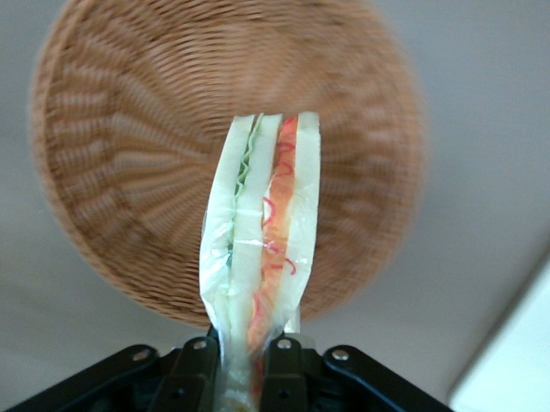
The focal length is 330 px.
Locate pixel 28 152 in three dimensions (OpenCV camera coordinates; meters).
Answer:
(-0.234, -0.055, 0.312)

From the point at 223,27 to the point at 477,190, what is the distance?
25.1 centimetres

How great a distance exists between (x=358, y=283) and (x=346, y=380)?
0.173m

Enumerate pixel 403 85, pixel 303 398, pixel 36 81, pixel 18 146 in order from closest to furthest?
pixel 303 398 → pixel 403 85 → pixel 36 81 → pixel 18 146

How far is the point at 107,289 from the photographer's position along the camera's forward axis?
0.360m

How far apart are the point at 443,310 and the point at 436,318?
0.011 m

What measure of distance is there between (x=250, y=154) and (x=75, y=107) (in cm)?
18.2

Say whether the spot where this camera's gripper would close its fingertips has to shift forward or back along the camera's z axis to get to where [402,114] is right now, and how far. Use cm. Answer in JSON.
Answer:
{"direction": "forward", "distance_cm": 5.6}

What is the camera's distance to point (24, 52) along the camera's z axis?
281mm

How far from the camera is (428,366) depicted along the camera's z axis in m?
0.362

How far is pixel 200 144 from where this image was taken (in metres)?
0.284

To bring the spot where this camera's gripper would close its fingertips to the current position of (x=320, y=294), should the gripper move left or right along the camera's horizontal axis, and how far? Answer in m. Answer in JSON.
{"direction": "right", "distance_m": 0.049}

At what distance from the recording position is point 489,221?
0.982ft

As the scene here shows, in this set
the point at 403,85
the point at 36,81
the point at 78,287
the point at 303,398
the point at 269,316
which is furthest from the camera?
the point at 78,287

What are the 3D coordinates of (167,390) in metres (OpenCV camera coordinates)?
(-0.029, 0.048, 0.087)

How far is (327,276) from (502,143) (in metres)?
0.183

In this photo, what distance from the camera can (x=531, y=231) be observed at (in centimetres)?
30.0

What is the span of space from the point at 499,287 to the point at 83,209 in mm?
391

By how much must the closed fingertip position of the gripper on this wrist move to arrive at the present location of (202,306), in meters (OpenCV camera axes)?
(-0.056, 0.036, 0.140)

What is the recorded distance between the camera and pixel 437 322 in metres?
0.341

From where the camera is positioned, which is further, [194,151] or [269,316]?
[194,151]

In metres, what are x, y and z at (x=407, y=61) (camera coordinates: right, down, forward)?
(0.102, -0.117, 0.259)

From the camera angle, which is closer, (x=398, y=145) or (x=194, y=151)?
(x=398, y=145)

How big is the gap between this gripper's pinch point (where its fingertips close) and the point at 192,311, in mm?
156

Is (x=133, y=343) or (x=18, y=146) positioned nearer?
(x=18, y=146)

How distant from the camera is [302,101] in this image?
0.864 ft

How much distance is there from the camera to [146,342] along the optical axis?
0.382 meters
